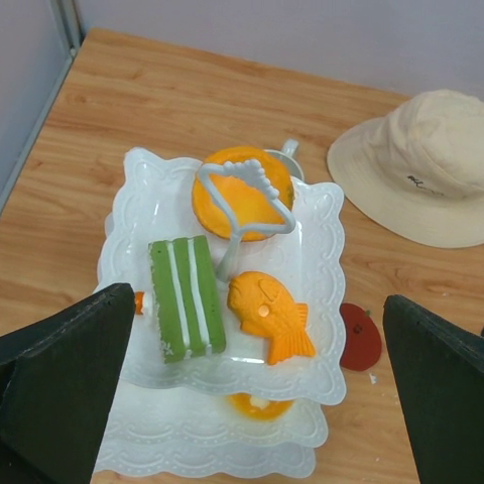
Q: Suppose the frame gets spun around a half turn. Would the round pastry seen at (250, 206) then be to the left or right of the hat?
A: right
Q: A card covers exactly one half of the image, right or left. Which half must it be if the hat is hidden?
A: right
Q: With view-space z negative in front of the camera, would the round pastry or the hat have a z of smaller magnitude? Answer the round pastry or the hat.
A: the round pastry
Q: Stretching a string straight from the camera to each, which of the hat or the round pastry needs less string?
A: the round pastry
